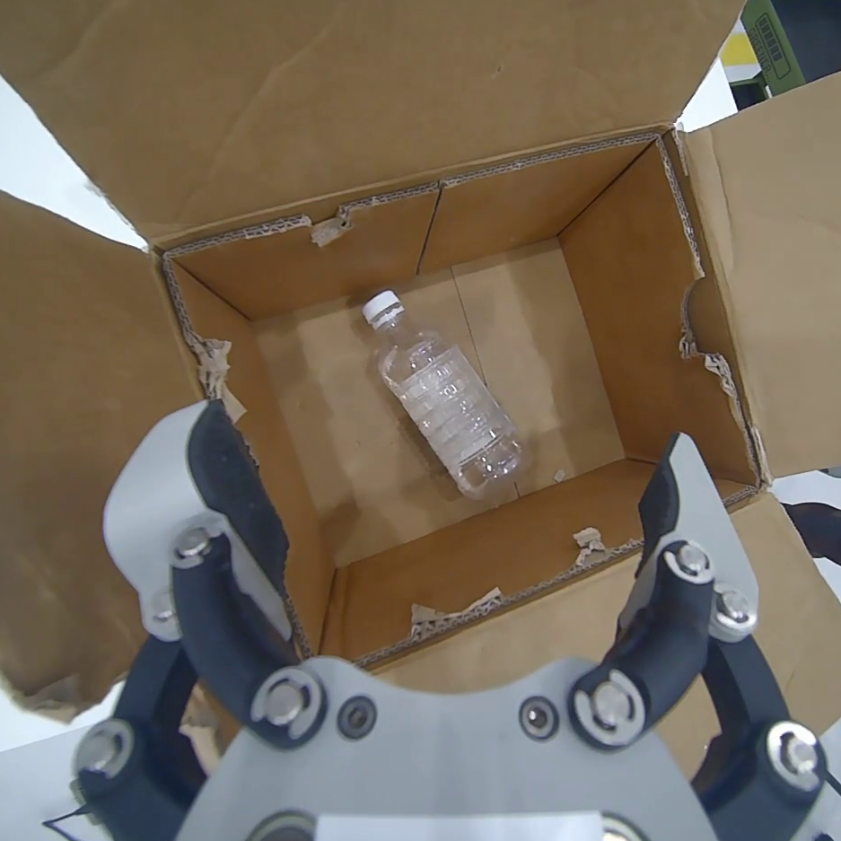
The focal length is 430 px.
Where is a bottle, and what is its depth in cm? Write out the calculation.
Pixel: (442, 392)
Endpoints: (375, 296), (503, 480)
Size in the image = √((503 - 375)² + (480 - 296)²) = 224 px
True size ≈ 17.8 cm
Depth = focal length · true size / size in the image = 430 · 17.8 / 224 = 34.2 cm
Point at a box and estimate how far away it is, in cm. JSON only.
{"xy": [314, 126], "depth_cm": 17.6}
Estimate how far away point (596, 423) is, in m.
0.41
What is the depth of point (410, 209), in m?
0.25
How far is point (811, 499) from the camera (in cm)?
122.8
